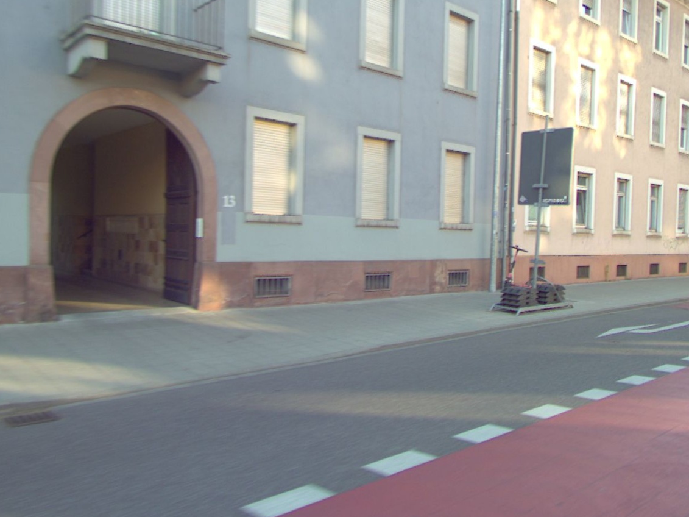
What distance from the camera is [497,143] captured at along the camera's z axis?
1625cm

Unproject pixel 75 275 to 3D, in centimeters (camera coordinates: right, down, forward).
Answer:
(-736, 44, 1629)

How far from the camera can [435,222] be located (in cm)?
1524

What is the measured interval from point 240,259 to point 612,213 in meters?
15.3

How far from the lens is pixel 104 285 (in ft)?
45.8

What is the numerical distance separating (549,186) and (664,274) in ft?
45.8

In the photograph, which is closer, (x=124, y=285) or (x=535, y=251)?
(x=124, y=285)

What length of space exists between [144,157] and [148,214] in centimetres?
126

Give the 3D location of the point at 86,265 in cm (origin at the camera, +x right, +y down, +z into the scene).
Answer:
(-742, 19, 1710)

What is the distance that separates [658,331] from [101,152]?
1313 cm

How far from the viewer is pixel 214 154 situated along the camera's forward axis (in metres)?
10.9

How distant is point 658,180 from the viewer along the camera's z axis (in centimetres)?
2408

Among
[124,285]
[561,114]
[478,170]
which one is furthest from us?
[561,114]

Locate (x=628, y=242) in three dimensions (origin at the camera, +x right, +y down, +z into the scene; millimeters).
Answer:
(10336, -571, 22458)

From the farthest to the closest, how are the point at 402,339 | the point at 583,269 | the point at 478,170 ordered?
the point at 583,269 > the point at 478,170 > the point at 402,339

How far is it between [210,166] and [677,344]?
8.10 meters

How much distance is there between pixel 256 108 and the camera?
37.7ft

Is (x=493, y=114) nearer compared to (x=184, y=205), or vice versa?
(x=184, y=205)

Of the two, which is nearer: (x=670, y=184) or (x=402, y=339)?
(x=402, y=339)

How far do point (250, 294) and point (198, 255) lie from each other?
1.29 meters

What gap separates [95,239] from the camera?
51.3 ft

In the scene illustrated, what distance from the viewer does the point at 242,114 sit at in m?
11.3

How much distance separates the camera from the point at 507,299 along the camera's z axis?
1298 cm
